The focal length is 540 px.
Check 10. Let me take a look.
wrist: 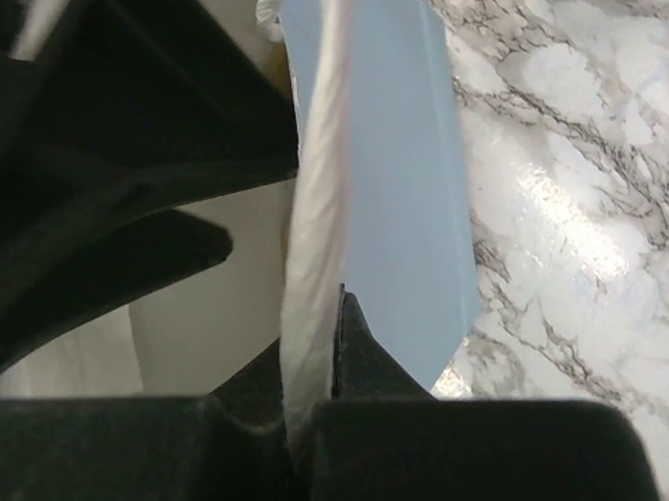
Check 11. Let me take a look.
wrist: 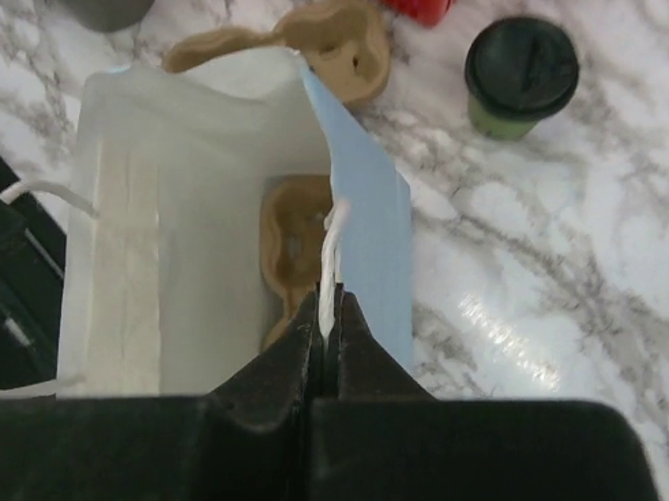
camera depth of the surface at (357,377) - 8.6 centimetres.
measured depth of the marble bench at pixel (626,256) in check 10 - 39.0 centimetres.
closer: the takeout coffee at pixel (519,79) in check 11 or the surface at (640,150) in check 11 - The takeout coffee at pixel (519,79) in check 11.
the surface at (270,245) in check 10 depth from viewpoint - 33.3 centimetres.
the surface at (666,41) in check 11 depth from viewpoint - 51.0 centimetres.
